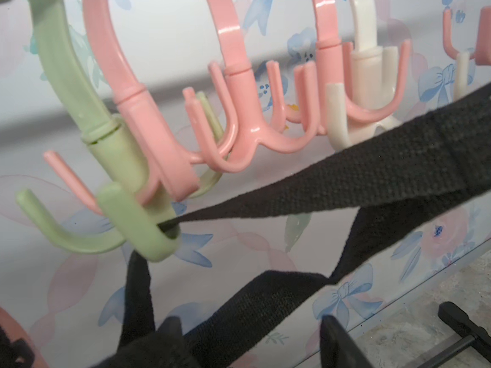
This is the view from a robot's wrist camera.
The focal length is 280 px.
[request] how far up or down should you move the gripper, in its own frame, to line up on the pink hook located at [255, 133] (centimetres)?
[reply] up: 4.5 centimeters
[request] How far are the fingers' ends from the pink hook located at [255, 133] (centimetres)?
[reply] 6.7 centimeters
